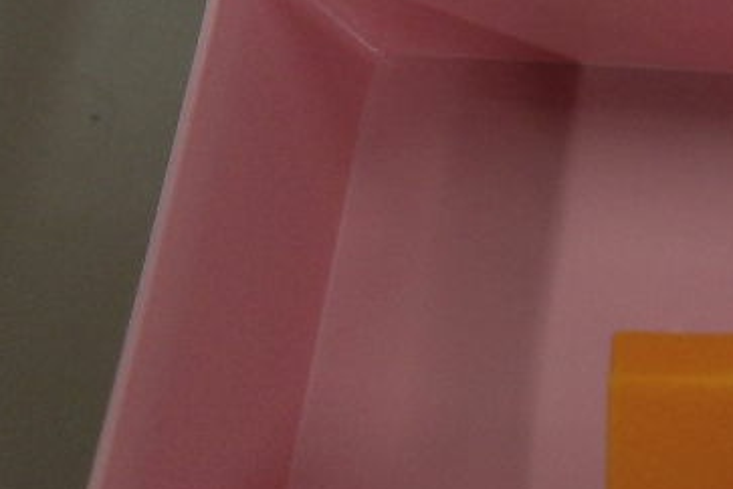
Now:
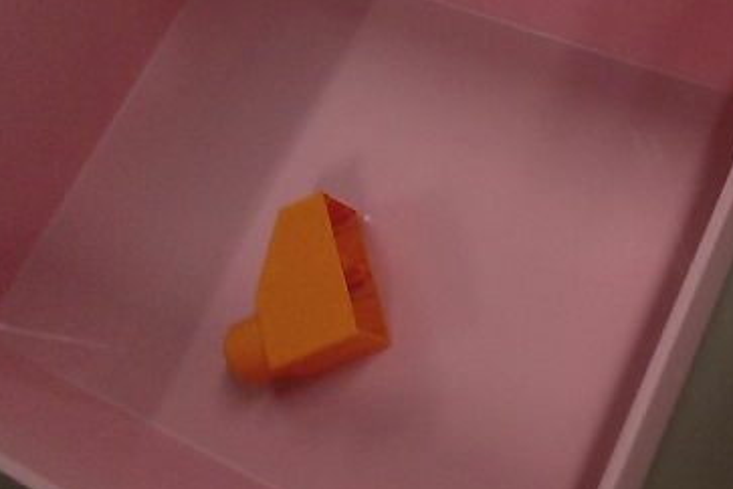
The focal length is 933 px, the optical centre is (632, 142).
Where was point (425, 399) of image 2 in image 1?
out of view
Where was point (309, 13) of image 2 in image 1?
[509, 115]
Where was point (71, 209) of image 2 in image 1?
[318, 404]
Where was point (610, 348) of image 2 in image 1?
out of view
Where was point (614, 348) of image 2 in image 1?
out of view
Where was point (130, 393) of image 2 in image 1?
out of view
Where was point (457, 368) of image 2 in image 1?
out of view
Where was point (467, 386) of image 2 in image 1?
out of view
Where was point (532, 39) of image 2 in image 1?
out of view
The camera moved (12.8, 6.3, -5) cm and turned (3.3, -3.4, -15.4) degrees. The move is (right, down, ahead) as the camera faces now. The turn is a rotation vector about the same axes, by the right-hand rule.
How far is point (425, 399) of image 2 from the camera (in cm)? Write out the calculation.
Same point in image 1: out of view, so can't triangulate
Depth ≈ 37.4 cm
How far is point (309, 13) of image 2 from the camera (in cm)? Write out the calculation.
Same point in image 1: (509, 115)
Lens distortion: small
Corrected for the turn = (509, 115) rotated by (-3.3, 3.4, 15.4) degrees = (569, 144)
Disparity in x = 569 - 309 = 260 px
Pixels from centre = 569 - 632 = -63 px
Depth = (focal length · move right - pixels from centre · move ahead) / disparity = (933 · 12.8 - (-63) · (-5)) / 260 = (11942.4 - 315) / 260 = 11627.4 / 260 = 44.7 cm
